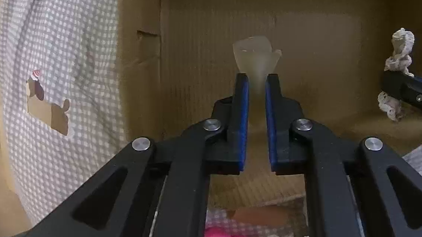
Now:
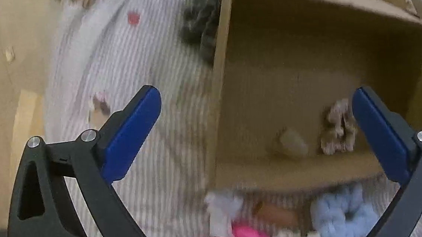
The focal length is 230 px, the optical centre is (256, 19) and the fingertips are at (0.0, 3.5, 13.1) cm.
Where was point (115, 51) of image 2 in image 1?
[47, 16]
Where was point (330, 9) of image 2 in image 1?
out of view
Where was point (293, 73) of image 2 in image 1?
[268, 18]
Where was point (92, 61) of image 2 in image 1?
[25, 33]
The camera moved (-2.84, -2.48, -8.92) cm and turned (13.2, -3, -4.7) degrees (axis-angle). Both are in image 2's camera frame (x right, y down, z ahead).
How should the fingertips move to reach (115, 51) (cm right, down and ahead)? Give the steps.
Same point in image 1: (47, 16)
Lens distortion: too large to triangulate
Estimated depth ~ 27.7 cm
Right of the camera ~ -19.9 cm
Down from the camera ~ 4.4 cm
Offset = (right, down, depth) - fingertips = (-19.9, 4.4, 27.7) - (0.0, 3.5, 13.1) = (-19.9, 0.9, 14.6) cm
Would the fingertips close on that exact spot? no
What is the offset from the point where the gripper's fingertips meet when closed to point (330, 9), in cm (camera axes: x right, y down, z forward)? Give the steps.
Same point in image 1: out of view, so can't triangulate
Estimated depth ~ 23.7 cm
Right of the camera ~ 7.9 cm
Down from the camera ~ -1.2 cm
Offset = (right, down, depth) - fingertips = (7.9, -1.2, 23.7) - (0.0, 3.5, 13.1) = (7.9, -4.7, 10.6) cm
Would the fingertips close on that exact spot? no
